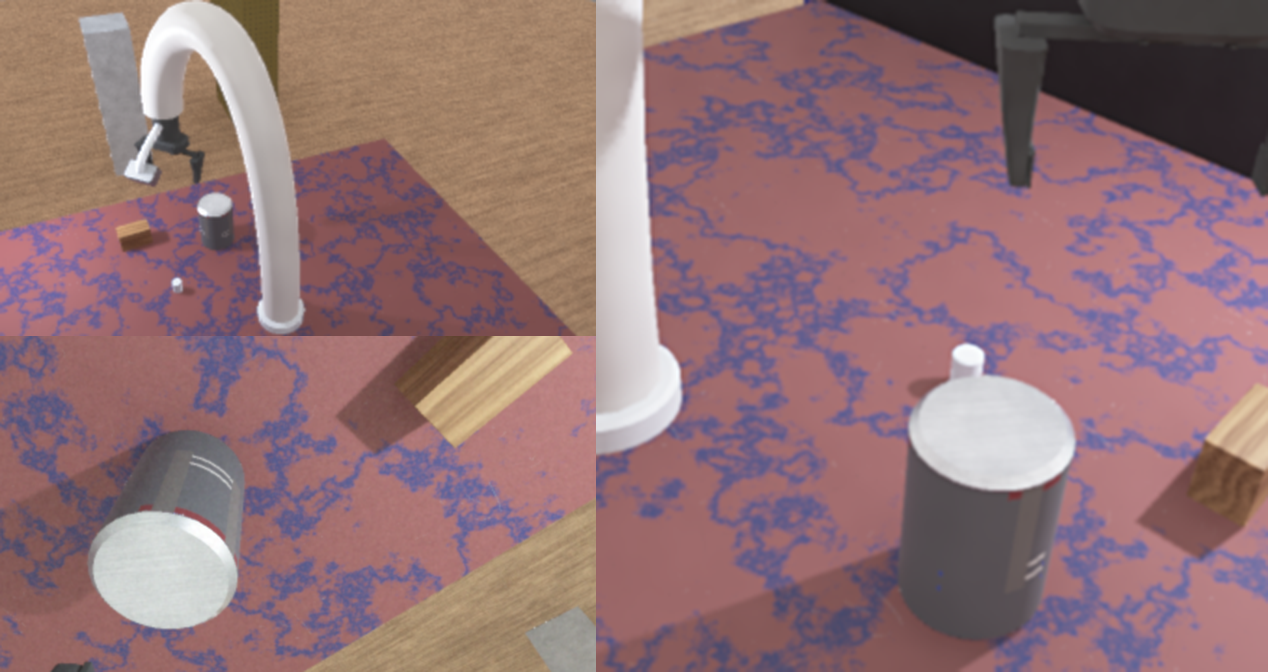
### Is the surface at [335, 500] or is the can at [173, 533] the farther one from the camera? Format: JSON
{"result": "surface at [335, 500]"}

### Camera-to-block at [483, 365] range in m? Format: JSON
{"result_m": 0.231}

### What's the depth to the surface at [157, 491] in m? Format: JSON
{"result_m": 0.204}

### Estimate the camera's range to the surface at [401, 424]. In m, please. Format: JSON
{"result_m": 0.291}

